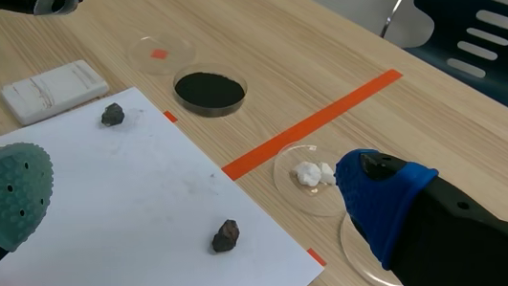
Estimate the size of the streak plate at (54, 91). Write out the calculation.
Physical span ≈ 10.4 cm
Edge pixels: (8, 107), (100, 76)
Span in pixels = √((100 − 8)² + (107 − 76)²) = 97 px
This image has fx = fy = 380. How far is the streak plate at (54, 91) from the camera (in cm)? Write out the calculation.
Depth = focal length × physical span / span in pixels = 380 × 10.4 / 97 = 40.7 cm
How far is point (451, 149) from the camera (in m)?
0.441
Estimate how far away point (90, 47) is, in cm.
50.9
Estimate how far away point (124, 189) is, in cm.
35.7
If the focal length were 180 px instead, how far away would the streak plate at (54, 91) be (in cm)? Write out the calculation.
Depth = focal length × physical span / span in pixels = 180 × 10.4 / 97 = 19.3 cm
